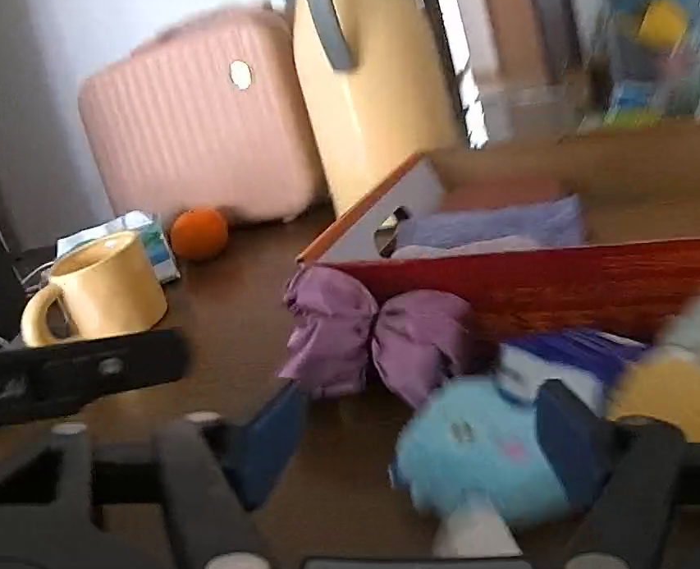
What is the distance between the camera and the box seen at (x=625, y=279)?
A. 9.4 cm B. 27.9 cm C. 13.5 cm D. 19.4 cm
B
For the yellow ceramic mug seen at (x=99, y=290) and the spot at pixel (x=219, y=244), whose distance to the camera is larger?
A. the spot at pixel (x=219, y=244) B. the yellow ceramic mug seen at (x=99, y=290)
A
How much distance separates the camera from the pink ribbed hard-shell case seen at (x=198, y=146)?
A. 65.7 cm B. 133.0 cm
A
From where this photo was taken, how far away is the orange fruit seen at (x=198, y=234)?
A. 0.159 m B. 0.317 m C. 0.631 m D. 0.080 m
C
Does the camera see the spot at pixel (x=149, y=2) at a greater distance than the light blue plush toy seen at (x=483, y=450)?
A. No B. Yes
B
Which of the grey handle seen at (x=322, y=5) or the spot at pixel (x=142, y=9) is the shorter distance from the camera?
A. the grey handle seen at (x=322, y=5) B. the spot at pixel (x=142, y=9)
A
